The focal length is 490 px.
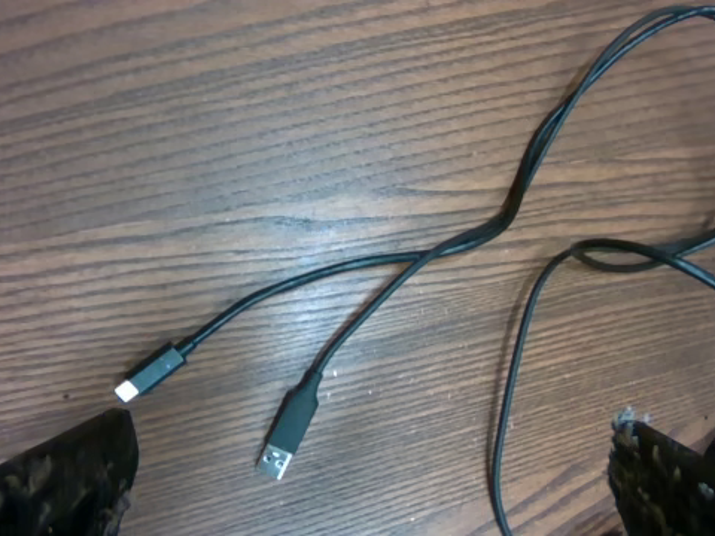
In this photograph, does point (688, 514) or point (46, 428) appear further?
point (46, 428)

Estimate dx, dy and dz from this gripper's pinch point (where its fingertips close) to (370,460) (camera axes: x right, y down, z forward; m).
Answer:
(0.002, 0.058, 0.134)

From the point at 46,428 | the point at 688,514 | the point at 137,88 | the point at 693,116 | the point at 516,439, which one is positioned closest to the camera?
the point at 688,514

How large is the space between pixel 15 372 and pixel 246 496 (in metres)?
0.108

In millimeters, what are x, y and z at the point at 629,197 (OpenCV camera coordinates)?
(164, -43, 282)

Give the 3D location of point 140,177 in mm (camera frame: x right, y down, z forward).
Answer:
(-97, -40, 221)

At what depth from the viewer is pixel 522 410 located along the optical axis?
9.83 inches

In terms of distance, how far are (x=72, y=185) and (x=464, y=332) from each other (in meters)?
0.194

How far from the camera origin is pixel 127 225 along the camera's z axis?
21.8cm

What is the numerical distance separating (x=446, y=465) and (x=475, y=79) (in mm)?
207

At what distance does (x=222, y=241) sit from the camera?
0.226 m

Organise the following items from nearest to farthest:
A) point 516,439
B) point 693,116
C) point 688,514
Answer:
point 688,514 < point 516,439 < point 693,116

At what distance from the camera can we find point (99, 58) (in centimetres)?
22.4

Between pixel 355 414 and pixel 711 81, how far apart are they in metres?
0.318

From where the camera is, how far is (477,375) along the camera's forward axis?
0.246 metres

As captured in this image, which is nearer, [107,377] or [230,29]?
[107,377]

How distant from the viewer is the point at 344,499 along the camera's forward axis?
22.4 centimetres

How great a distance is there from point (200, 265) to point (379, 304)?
8.5 cm

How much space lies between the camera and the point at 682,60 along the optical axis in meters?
0.306

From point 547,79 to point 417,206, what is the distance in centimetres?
11.6

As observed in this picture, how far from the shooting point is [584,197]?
0.902 ft

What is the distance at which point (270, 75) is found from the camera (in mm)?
241

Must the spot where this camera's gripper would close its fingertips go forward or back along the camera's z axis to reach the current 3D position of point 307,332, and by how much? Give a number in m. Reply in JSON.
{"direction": "forward", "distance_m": 0.134}

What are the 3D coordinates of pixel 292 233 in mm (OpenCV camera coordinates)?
(-31, -17, 234)

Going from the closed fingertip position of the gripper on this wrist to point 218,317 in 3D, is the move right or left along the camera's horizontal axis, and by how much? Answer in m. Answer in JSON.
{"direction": "left", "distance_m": 0.066}

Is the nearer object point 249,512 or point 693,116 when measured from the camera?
point 249,512

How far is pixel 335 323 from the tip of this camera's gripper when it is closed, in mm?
139
